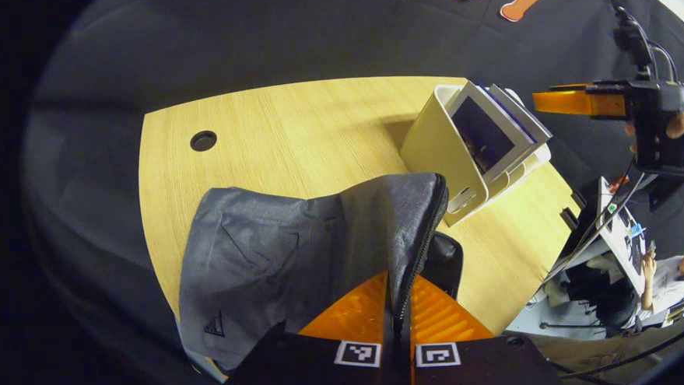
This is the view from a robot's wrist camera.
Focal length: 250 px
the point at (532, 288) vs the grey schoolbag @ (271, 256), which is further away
point at (532, 288)
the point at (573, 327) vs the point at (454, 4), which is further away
point at (573, 327)
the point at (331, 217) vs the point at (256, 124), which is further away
point at (256, 124)
